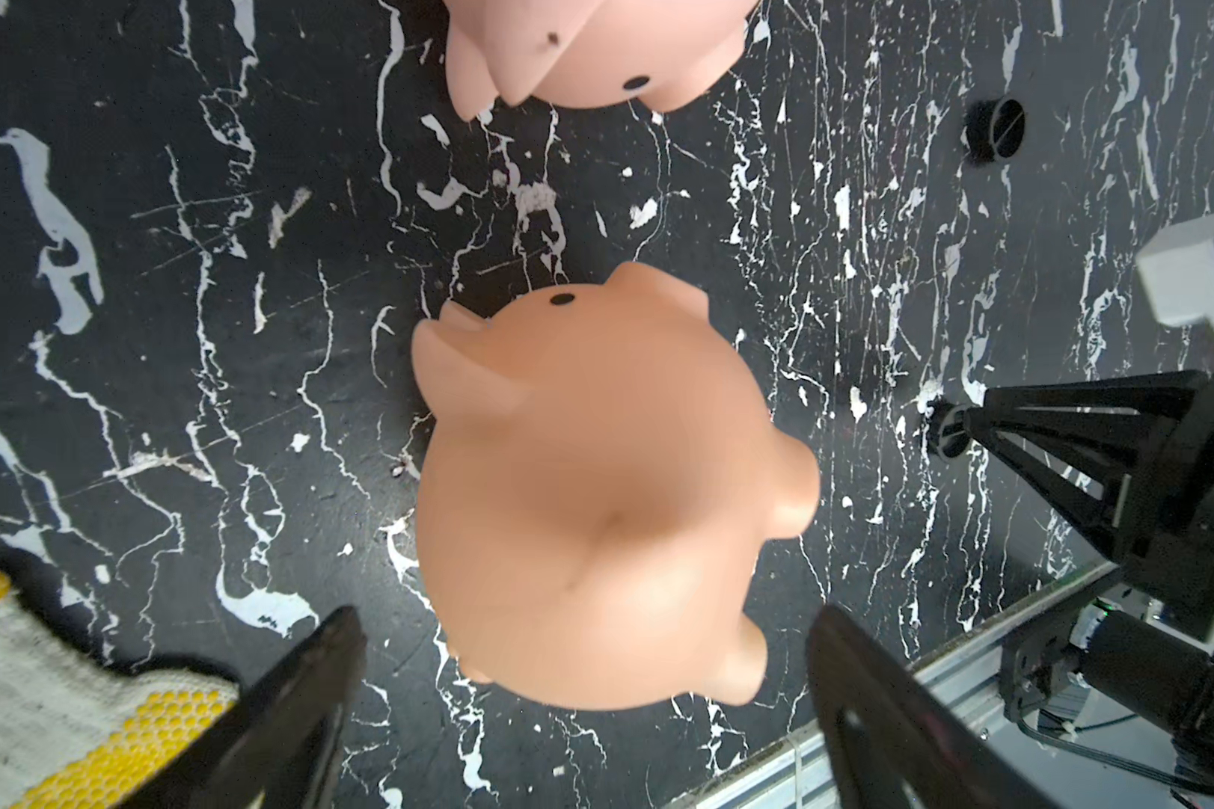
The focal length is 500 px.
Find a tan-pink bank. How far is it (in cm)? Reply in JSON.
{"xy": [614, 477], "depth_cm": 11.1}
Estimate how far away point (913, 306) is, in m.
0.281
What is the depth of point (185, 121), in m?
0.148
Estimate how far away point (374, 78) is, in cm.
16.4
